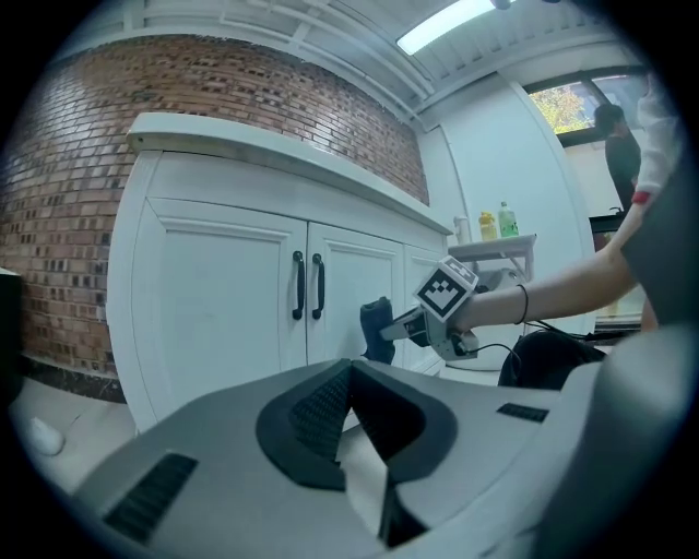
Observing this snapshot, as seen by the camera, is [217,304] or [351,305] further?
[351,305]

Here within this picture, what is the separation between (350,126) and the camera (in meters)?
1.153

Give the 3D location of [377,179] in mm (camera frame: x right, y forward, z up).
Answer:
(80, 413, 265)

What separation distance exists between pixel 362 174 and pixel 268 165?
225 mm

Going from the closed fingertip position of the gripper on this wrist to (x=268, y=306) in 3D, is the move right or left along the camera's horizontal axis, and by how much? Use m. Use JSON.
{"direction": "left", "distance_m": 0.152}

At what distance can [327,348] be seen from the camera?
1.112 feet

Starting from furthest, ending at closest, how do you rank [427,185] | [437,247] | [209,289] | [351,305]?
[427,185] → [437,247] → [351,305] → [209,289]

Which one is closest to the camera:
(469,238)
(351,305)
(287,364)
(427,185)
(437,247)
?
(287,364)

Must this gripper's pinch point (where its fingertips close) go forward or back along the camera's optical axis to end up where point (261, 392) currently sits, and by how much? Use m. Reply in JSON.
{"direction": "back", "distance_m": 0.049}

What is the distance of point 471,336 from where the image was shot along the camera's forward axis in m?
0.239

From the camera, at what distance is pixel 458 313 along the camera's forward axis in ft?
0.730

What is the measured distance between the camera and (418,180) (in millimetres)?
1754

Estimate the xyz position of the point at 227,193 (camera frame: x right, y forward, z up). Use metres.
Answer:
(-0.208, 0.230, 0.142)

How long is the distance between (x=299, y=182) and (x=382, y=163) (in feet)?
4.722

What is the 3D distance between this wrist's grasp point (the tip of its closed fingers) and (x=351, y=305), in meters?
0.269

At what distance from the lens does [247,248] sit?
25.6 centimetres

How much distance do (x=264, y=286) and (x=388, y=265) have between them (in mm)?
327

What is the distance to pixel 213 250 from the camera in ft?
0.734

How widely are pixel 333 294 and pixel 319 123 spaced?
1350 millimetres

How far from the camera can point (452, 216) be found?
164.3 centimetres

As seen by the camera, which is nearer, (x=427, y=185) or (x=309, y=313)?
(x=309, y=313)

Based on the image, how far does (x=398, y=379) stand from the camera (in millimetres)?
77

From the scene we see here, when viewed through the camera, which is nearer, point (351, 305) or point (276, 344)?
point (276, 344)

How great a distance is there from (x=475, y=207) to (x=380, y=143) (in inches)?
48.09

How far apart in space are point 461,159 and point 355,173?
7.003 feet

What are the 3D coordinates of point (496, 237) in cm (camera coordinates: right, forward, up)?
(97.3, 85.4, 25.1)

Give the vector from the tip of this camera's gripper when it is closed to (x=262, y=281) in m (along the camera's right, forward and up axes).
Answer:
(-0.159, 0.162, 0.044)
